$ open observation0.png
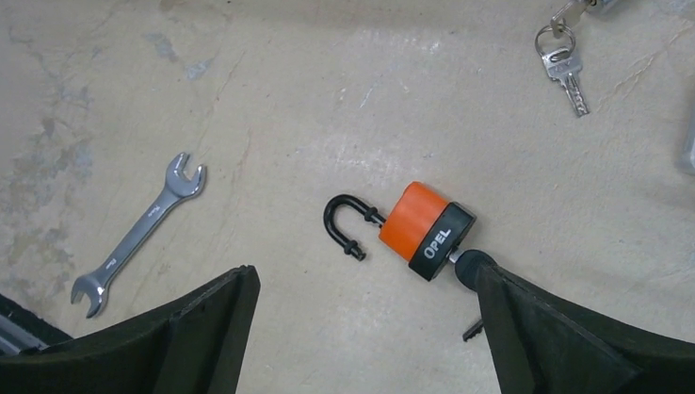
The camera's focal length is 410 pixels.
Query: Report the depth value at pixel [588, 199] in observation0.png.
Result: 21.8 cm
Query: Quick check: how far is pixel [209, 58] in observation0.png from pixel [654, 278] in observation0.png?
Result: 32.3 cm
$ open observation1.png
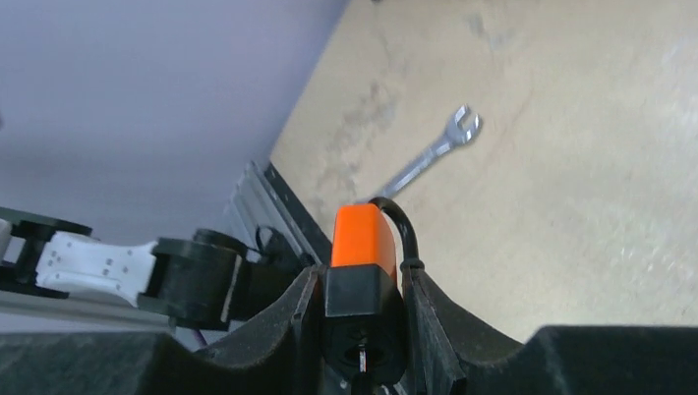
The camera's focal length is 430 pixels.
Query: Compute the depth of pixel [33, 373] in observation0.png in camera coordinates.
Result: 5.2 cm
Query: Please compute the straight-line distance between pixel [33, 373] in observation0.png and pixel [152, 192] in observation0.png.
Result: 30.4 cm
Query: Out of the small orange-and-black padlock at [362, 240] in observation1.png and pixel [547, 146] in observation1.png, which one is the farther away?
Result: pixel [547, 146] in observation1.png
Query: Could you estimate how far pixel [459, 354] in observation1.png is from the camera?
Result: 6.7 cm
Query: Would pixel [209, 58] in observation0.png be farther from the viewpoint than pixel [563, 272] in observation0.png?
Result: yes
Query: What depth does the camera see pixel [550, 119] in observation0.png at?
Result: 22.6 cm
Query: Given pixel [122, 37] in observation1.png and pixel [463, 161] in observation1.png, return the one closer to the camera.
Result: pixel [463, 161] in observation1.png
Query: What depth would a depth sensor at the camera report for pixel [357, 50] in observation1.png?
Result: 54.9 cm
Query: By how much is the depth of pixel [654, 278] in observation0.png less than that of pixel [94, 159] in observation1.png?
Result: 40.4 cm
